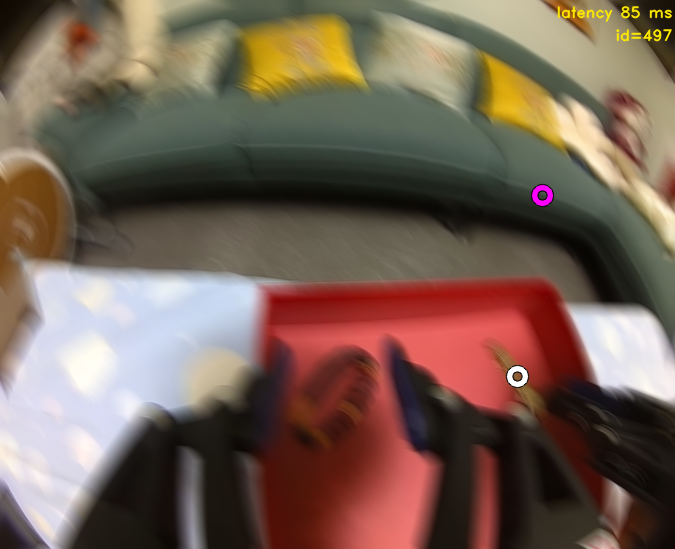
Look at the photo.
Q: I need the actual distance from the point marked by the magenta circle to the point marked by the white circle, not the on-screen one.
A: 745 millimeters
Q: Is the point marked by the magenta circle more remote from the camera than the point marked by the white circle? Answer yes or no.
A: yes
